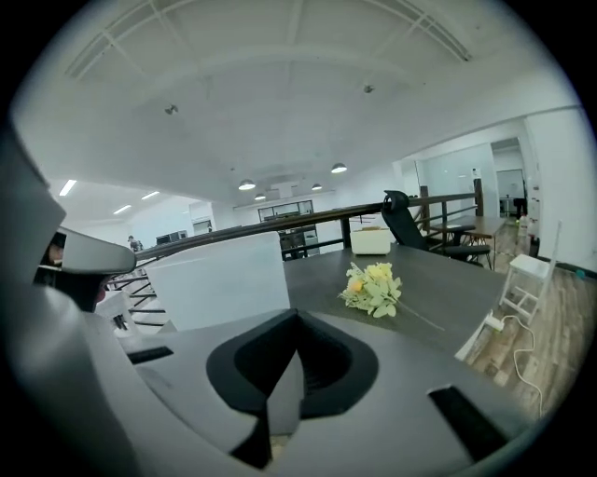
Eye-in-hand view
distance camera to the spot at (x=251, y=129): 275.5 centimetres
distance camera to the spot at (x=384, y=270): 37.1 centimetres
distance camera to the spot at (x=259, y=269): 30.5 centimetres
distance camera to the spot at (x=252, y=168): 450.3 centimetres
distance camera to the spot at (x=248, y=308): 31.6 centimetres
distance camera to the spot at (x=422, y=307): 28.3 centimetres
